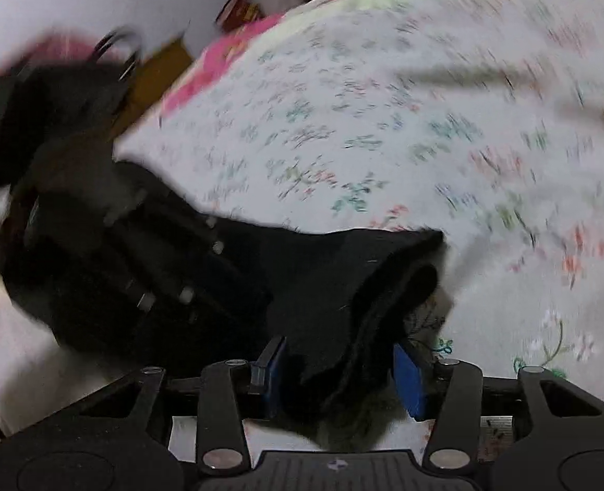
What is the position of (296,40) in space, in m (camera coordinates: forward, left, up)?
(0.711, 0.019, 0.418)

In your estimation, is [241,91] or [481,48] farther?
[241,91]

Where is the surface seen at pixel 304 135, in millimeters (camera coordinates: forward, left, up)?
(436, -1, 127)

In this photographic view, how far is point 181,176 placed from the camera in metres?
0.551

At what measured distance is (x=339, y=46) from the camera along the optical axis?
60.7 centimetres

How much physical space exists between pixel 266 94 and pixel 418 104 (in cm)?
32.8

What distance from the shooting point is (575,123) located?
0.236 meters

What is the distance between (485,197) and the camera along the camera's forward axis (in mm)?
225

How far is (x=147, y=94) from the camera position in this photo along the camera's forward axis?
1.394m

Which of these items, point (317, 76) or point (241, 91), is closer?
point (317, 76)

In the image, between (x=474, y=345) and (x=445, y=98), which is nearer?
(x=474, y=345)

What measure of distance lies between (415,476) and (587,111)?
31.1cm

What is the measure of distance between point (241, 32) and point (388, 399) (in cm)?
131.2

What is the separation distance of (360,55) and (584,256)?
0.503 metres

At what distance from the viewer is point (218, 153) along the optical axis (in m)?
0.536

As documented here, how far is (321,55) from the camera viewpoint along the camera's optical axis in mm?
636

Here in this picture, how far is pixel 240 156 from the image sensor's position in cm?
48.6

